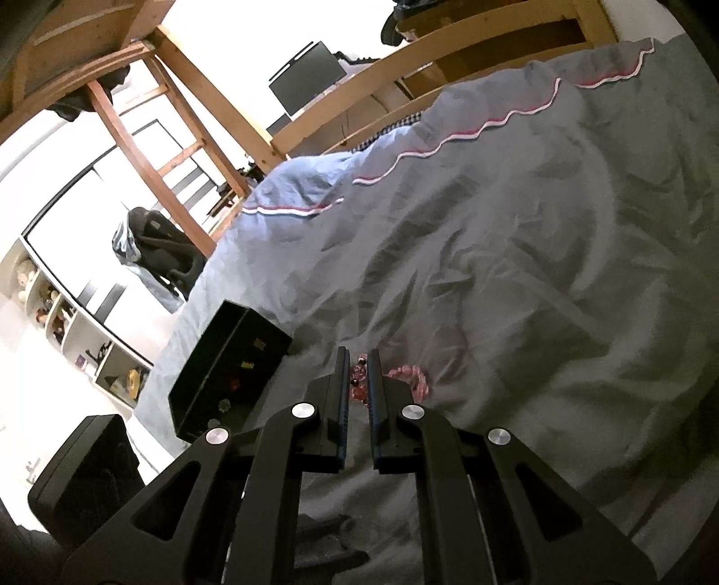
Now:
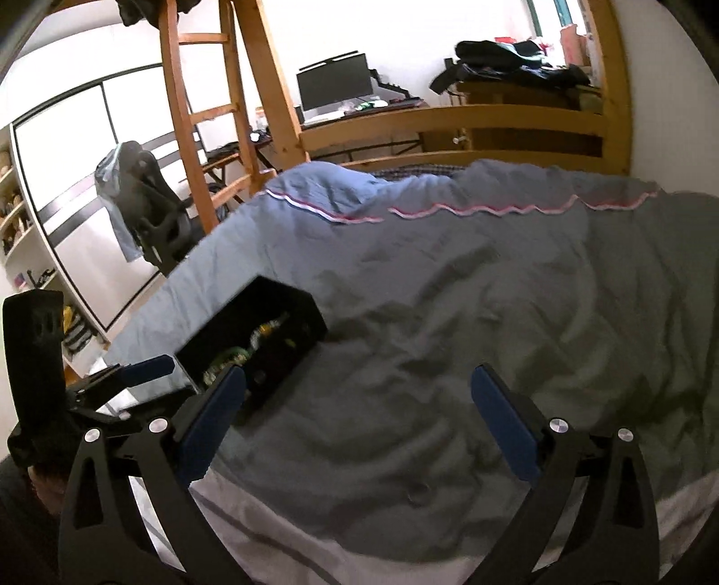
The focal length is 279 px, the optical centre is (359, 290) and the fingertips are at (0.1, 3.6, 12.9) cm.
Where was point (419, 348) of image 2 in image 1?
[363, 347]
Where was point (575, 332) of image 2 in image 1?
[596, 268]
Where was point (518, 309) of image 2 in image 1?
[494, 255]
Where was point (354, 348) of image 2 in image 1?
[310, 357]
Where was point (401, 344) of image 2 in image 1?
[348, 344]
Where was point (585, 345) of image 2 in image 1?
[619, 288]
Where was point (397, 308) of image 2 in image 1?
[341, 297]
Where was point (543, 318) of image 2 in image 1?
[536, 257]
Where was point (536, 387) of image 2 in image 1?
[534, 389]
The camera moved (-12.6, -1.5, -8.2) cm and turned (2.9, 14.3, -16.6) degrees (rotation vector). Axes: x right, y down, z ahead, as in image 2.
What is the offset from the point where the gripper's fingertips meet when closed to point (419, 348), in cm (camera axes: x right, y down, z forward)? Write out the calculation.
Same point in image 1: (363, 347)
Lens distortion: small
Without the rotation = (363, 347) rotated by (-2.9, -14.3, 16.6) degrees = (273, 352)
Parallax in x = 273 − 419 = -146 px
Pixels from centre = 273 − 359 = -86 px
Depth = (focal length × move right − pixels from centre × move ahead) / parallax = (279 × (-12.6) − (-86) × (-8.2)) / (-146) = (-3515.4 − 705.2) / (-146) = -4220.6 / (-146) = 28.9 cm
Right of the camera ≈ 6.4 cm
Down from the camera ≈ 6.2 cm
From the fingertips = (right, down, depth) − fingertips = (6.4, 6.2, 28.9) − (0.1, 3.6, 12.9) = (6.3, 2.6, 16.0) cm
If I closed now, would that point be between the fingertips? no
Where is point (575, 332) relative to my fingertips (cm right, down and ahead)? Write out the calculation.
Same point in image 1: (596, 268)
Lens distortion: too large to triangulate
Depth ≈ 21.9 cm
Right of the camera ≈ 22.1 cm
Down from the camera ≈ 4.3 cm
From the fingertips = (right, down, depth) − fingertips = (22.1, 4.3, 21.9) − (0.1, 3.6, 12.9) = (22.0, 0.7, 9.0) cm
If I closed now, would that point be between the fingertips? no
